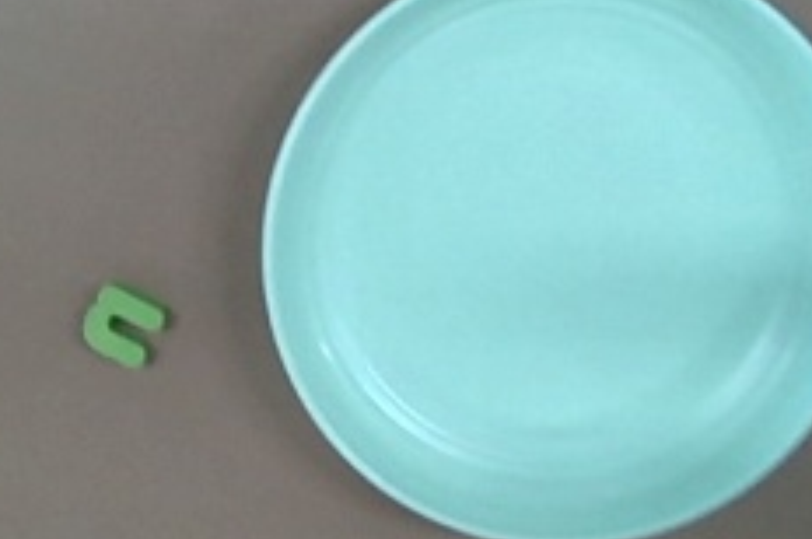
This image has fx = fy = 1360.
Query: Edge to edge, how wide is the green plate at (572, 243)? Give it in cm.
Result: approximately 19.9 centimeters
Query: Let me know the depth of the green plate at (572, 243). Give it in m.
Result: approximately 0.455 meters
